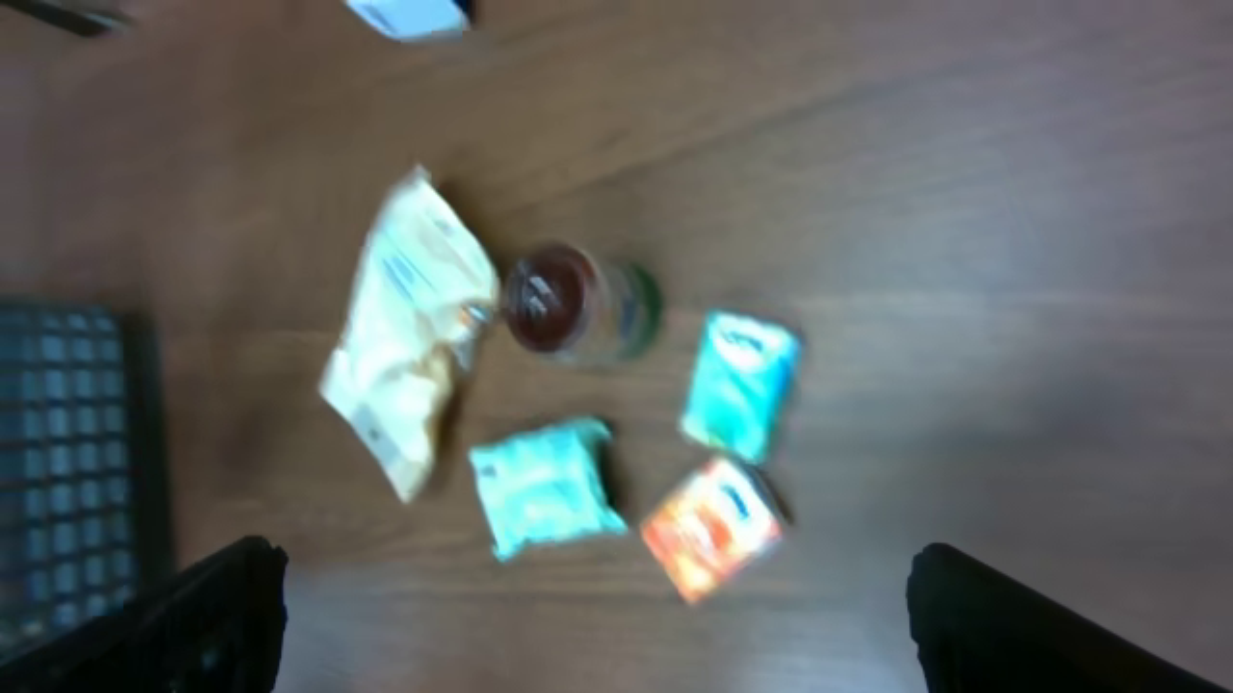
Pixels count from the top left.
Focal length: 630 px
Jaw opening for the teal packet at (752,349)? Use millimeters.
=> 51 millimeters.
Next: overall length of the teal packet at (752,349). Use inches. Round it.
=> 3 inches.
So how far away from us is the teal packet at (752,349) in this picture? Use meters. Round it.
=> 0.35 meters.
